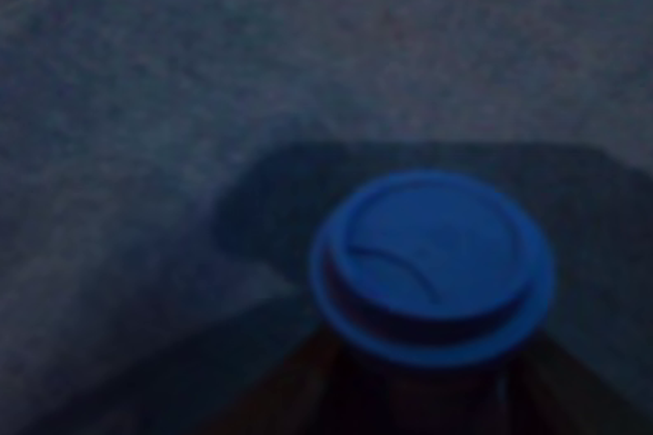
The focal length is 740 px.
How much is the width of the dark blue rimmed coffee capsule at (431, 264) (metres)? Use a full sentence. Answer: Measured across, the dark blue rimmed coffee capsule at (431, 264) comes to 0.034 metres.
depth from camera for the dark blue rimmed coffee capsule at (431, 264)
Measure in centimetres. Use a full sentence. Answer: The dark blue rimmed coffee capsule at (431, 264) is at a depth of 9.9 centimetres.
